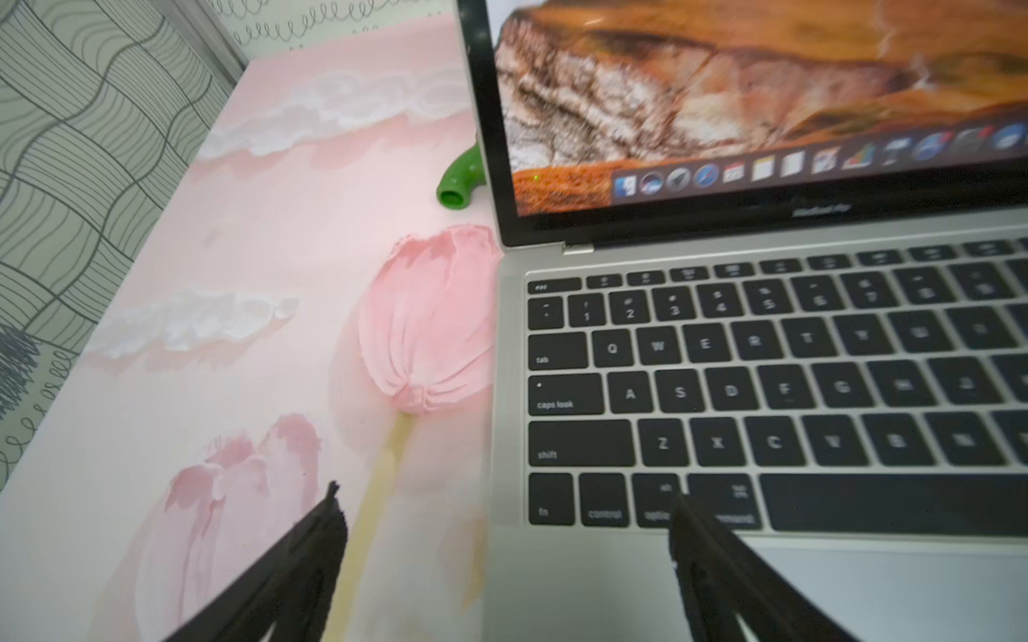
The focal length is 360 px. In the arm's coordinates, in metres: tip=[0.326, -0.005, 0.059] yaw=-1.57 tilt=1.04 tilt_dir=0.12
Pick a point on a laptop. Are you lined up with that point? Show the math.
Laptop: at (758, 170)
Where the gripper would land if lowered straight down: (531, 526)
Gap right in the image: about 0.108 m
Gap up in the image: about 0.126 m
Image right, in the arm's axes = (cos(yaw), sin(yaw)) = (cos(-1.57), sin(-1.57)) = (0.001, -1.000)
Image up, in the arm's axes = (-sin(yaw), cos(yaw)) = (1.000, 0.001)
Move = gap right * image right + gap up * image up = 0.108 * (0.001, -1.000) + 0.126 * (1.000, 0.001) = (0.126, -0.108) m
Goal = tip + move = (0.326, -0.005) + (0.126, -0.108) = (0.452, -0.113) m
Distance to move = sqrt(0.126^2 + (-0.108)^2) = 0.166 m
Lined up (within 0.02 m)? 0.166 >= 0.02, so no
